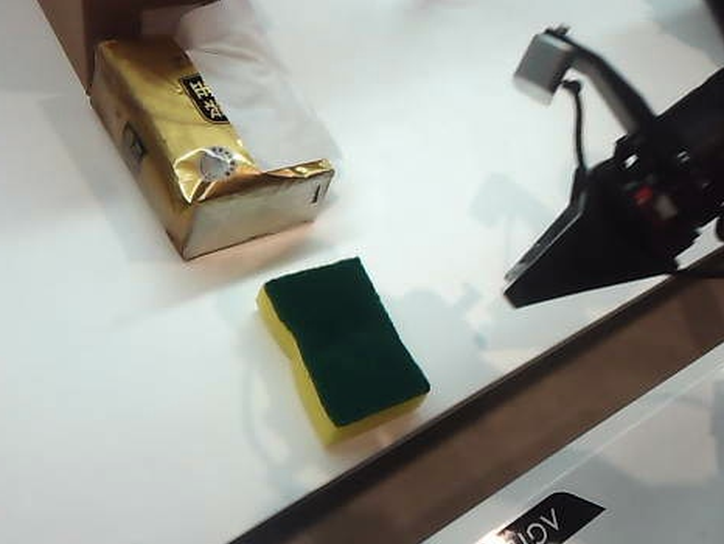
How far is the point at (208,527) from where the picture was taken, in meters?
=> 0.377 meters
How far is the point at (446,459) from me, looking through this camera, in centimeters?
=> 45.3 centimeters
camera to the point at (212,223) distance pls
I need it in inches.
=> 17.4 inches
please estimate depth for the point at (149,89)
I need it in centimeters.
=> 44.7 centimeters
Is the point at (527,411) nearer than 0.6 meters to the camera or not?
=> yes
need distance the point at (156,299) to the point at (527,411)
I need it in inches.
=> 10.3 inches
